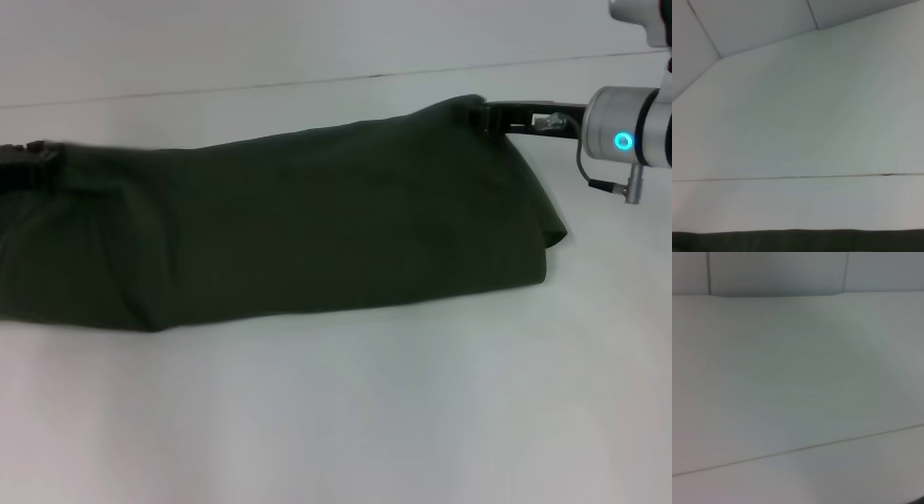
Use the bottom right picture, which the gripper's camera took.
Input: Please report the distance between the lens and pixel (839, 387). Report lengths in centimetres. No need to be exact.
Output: ~50 cm
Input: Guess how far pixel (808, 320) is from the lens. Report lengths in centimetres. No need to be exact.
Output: ~75 cm
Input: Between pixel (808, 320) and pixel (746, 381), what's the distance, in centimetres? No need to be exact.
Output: ~32 cm
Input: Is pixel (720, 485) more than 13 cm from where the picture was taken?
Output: Yep
